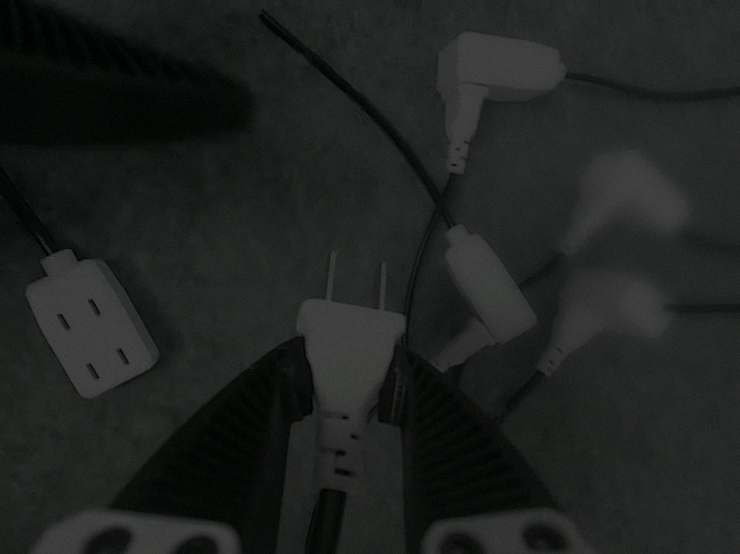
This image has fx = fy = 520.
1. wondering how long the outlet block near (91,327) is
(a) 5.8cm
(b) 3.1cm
(a)
